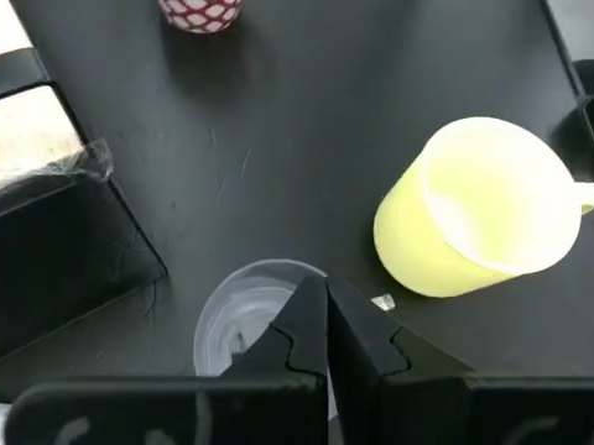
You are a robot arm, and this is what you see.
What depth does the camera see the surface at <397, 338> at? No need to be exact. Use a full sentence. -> Along the camera's viewing axis, the surface at <397, 338> is 3 inches out.
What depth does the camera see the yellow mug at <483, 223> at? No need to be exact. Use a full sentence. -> Along the camera's viewing axis, the yellow mug at <483, 223> is 10 inches out.
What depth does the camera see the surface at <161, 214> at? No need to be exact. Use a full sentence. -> Along the camera's viewing axis, the surface at <161, 214> is 10 inches out.
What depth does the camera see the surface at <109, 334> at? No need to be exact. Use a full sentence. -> Along the camera's viewing axis, the surface at <109, 334> is 9 inches out.
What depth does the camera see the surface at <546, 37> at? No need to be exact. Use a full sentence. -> Along the camera's viewing axis, the surface at <546, 37> is 15 inches out.
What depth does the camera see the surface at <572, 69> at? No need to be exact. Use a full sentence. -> Along the camera's viewing axis, the surface at <572, 69> is 15 inches out.
